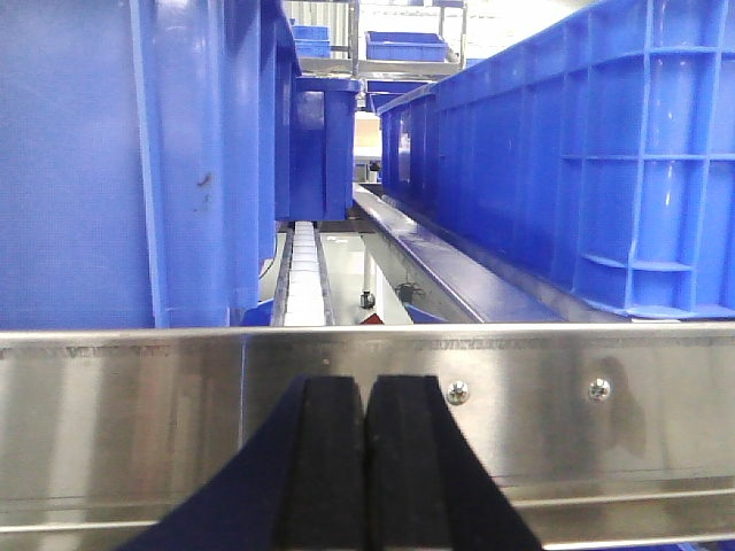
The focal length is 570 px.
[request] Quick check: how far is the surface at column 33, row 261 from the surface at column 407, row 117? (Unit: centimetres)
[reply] I'd say 57.0 cm.
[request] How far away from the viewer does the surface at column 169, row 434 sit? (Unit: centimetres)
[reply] The surface at column 169, row 434 sits about 21.2 cm away.
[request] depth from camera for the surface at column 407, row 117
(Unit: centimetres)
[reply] Around 73.4 cm.
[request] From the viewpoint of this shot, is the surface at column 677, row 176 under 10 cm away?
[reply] no
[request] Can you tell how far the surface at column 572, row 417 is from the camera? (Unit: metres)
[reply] Roughly 0.230 m.
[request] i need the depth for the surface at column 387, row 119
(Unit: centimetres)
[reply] Looks like 92.6 cm.
